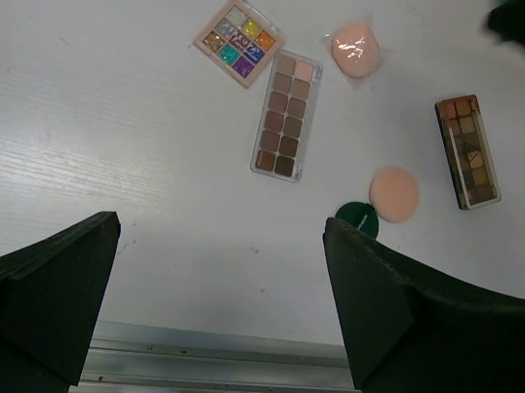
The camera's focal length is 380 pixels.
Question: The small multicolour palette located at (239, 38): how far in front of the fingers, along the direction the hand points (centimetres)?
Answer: 27.6 cm.

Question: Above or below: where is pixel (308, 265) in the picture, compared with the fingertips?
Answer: Below.

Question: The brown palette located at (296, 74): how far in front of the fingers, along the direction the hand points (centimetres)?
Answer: 25.9 cm.

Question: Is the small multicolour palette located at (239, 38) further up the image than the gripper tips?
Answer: Yes.

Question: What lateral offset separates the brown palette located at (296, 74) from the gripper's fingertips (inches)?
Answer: 2.7 in right.

